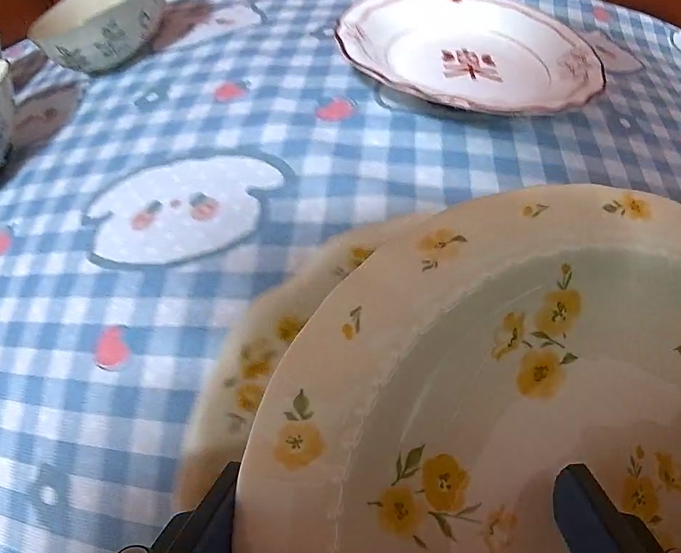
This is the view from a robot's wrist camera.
(1) For this image, determine the depth of pixel (170,389).
Solution: 0.177 meters
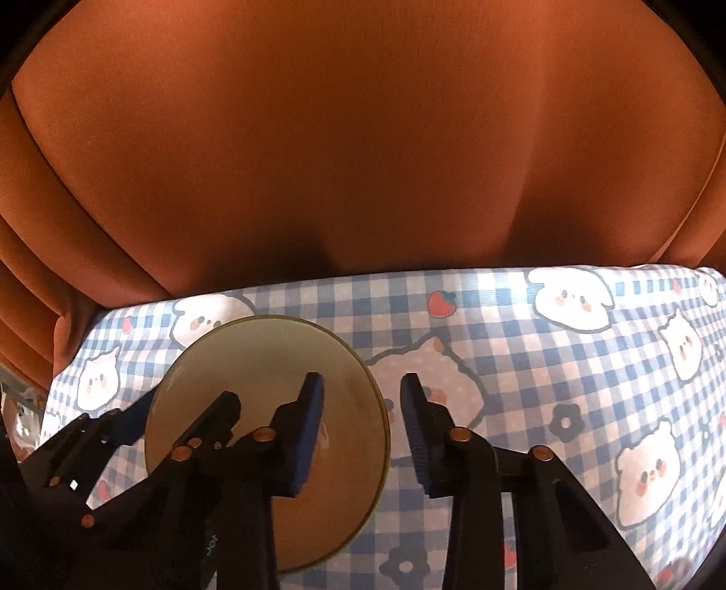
(2) For this image, determine the depth of pixel (234,125).
Solution: 0.124 meters
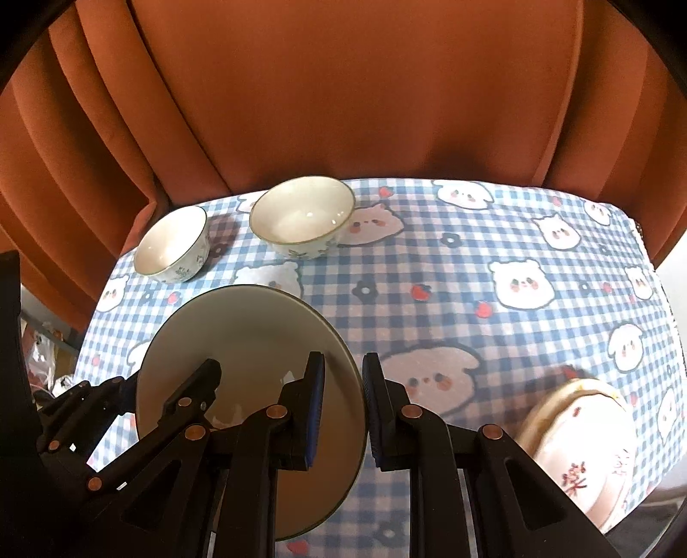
(3) For this image, determine the depth of pixel (130,316).
Solution: 0.322 meters
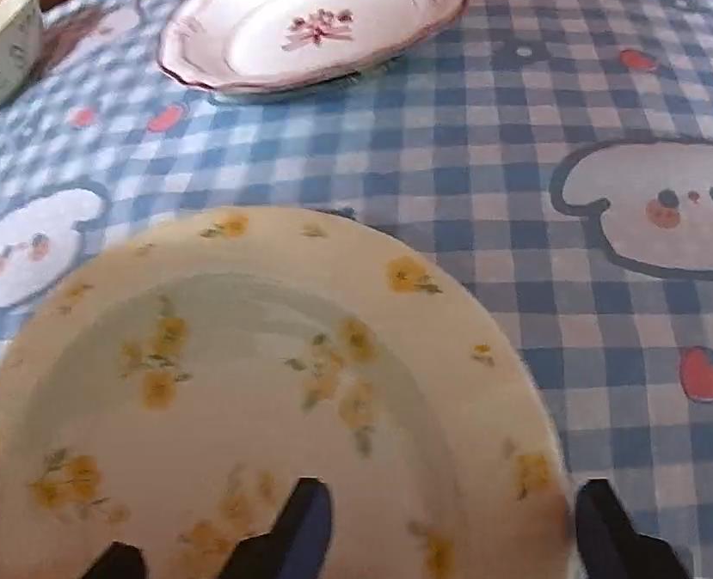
(4) For this image, determine the depth of pixel (78,377).
Solution: 0.170 meters
